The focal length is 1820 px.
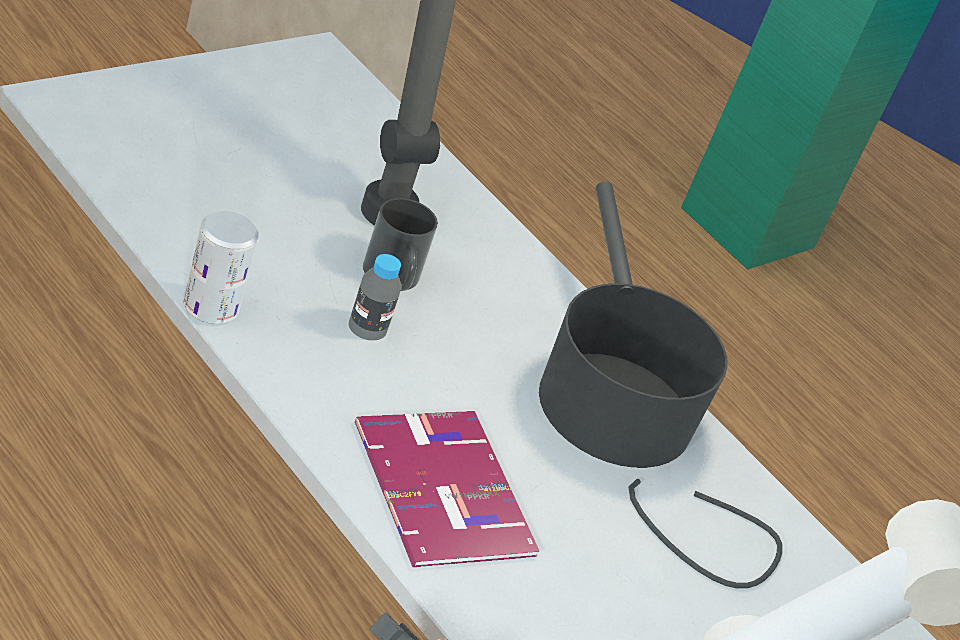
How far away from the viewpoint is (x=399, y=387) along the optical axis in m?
2.124

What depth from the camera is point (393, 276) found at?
212.4 cm

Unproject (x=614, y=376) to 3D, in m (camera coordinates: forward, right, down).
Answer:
(2.243, 0.165, 0.069)

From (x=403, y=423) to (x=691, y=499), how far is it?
34.8 cm

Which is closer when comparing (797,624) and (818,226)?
(797,624)

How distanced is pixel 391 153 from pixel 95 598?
2.781ft

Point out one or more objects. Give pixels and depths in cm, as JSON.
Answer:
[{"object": "pot", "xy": [636, 357], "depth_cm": 226.8}, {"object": "can", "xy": [220, 267], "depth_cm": 205.7}]

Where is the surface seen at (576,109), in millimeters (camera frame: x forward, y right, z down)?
(4042, 214, -466)

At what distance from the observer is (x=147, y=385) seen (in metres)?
3.013

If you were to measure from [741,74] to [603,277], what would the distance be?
494 mm

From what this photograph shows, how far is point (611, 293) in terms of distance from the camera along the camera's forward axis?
2.203 meters

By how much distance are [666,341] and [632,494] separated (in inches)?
9.31

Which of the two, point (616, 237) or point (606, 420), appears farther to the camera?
point (616, 237)

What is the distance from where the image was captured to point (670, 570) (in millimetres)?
2020

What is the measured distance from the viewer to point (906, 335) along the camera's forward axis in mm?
3736

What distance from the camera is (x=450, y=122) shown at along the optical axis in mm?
3861

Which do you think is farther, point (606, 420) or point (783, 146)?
point (783, 146)

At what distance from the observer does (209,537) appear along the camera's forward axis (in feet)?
9.190
